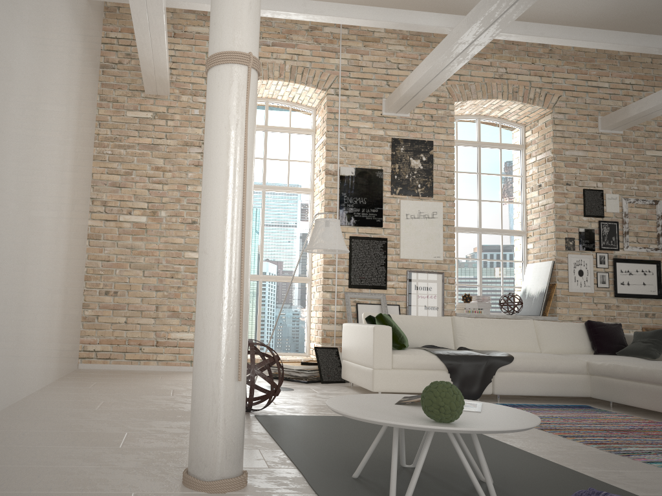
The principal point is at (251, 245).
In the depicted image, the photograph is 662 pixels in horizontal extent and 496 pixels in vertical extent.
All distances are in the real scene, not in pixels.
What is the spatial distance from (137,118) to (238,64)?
5.03m

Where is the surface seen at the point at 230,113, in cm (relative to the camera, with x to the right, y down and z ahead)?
(-9, -59, 258)

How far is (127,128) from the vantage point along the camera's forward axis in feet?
24.1

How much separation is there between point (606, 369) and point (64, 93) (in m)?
5.62

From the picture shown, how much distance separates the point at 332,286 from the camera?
7.42 m

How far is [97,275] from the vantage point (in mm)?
7095

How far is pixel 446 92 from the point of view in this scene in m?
7.92

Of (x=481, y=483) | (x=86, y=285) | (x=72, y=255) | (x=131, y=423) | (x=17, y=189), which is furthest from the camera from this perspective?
(x=86, y=285)

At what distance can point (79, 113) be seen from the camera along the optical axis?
20.4 ft

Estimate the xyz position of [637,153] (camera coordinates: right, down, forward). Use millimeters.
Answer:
(5452, -1297, 8150)

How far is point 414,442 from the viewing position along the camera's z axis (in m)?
3.45

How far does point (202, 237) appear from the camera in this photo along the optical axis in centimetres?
256

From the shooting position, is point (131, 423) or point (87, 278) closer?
point (131, 423)

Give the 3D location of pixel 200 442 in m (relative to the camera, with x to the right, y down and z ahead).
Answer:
(-0.22, 0.83, 2.43)

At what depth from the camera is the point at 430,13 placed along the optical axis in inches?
261

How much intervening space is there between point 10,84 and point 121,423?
2.36 meters

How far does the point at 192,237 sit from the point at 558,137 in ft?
17.3

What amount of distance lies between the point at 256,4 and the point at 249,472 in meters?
2.19

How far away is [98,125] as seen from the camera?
7.30 meters

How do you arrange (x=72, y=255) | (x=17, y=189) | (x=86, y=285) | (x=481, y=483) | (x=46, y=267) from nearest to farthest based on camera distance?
(x=481, y=483) → (x=17, y=189) → (x=46, y=267) → (x=72, y=255) → (x=86, y=285)

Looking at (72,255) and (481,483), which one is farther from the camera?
(72,255)

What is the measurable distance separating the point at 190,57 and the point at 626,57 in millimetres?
6259

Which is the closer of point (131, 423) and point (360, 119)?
point (131, 423)
